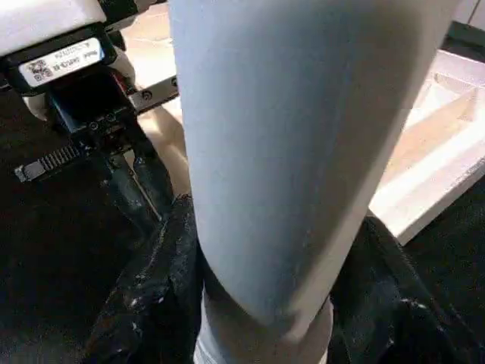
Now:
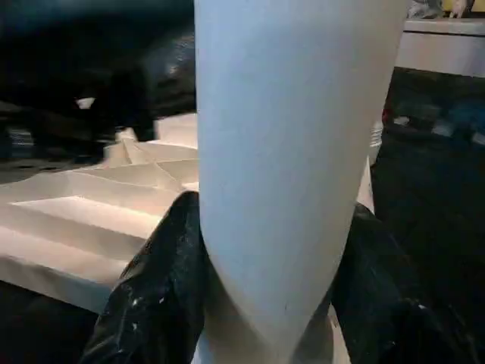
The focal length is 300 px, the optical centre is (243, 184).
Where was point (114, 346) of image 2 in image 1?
on the gripper
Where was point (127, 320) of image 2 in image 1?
on the gripper
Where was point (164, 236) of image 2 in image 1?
on the gripper
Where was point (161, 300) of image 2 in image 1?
on the gripper
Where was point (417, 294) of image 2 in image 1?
on the gripper
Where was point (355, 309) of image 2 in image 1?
on the gripper
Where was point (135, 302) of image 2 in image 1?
on the gripper
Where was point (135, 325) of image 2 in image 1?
on the gripper
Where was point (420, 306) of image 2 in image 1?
on the gripper
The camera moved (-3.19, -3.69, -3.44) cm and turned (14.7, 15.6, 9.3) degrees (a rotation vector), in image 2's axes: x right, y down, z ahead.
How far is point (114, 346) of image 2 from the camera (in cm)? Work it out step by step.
In image 1: it moves with the camera, so can't triangulate
Depth ~ 4.4 cm
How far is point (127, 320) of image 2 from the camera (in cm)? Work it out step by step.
In image 1: it moves with the camera, so can't triangulate
Depth ~ 4.6 cm
